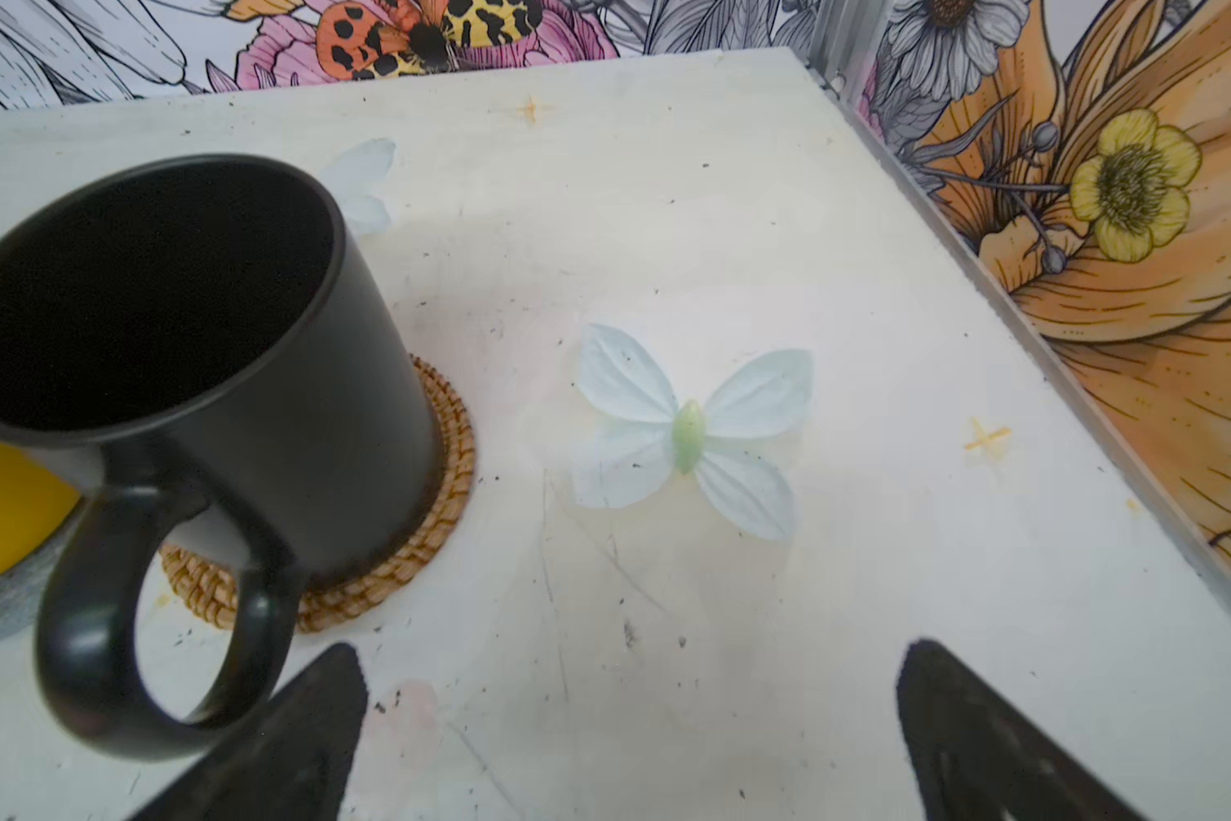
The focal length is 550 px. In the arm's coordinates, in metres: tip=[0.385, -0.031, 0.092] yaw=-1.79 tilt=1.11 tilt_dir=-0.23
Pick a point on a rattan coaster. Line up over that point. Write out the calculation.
Rattan coaster: pixel (449, 486)
Going straight down, the gripper lands at: (618, 729)
Error right in the picture: about -0.063 m
Error up in the picture: about 0.070 m
Picture right, in the arm's axes = (cos(yaw), sin(yaw)) = (cos(-1.79), sin(-1.79)) = (-0.217, -0.976)
Picture up, in the arm's axes = (-sin(yaw), cos(yaw)) = (0.976, -0.217)
Move = error right * picture right + error up * picture up = -0.063 * (-0.217, -0.976) + 0.070 * (0.976, -0.217) = (0.082, 0.046) m
Goal = tip + move = (0.385, -0.031) + (0.082, 0.046) = (0.467, 0.015) m
Distance to move = sqrt(0.082^2 + 0.046^2) = 0.094 m
Lined up before the move (within 0.02 m)? 0.094 >= 0.02, so no
